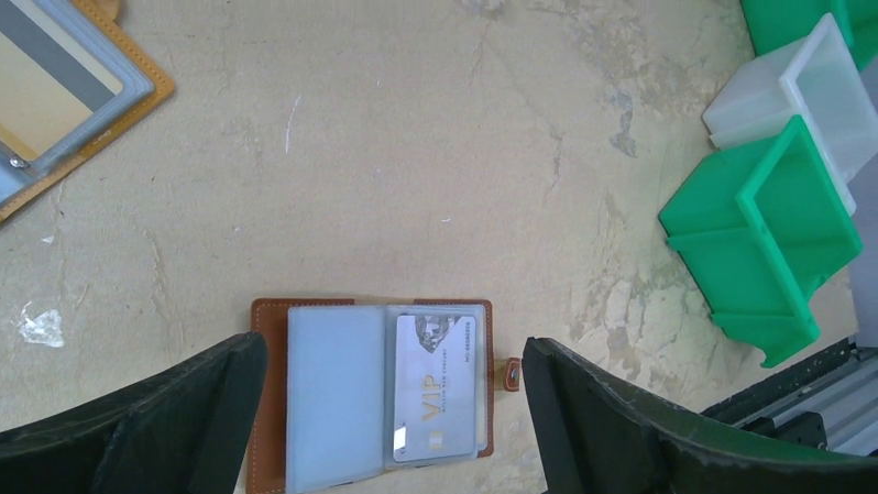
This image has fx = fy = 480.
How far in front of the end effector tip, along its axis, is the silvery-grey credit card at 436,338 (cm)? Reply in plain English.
The silvery-grey credit card lies ahead of the gripper tips, along the gripper axis, by 8.3 centimeters.
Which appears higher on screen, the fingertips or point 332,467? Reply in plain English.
The fingertips are higher in the picture.
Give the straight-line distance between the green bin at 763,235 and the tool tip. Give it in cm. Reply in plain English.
The gap from the gripper tips to the green bin at 763,235 is around 33.5 centimeters.
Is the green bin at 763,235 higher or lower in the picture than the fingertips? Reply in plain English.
In the picture, the green bin at 763,235 appears higher than the fingertips.
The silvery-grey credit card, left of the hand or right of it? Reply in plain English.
For alignment with the silvery-grey credit card, the direction of travel is right.
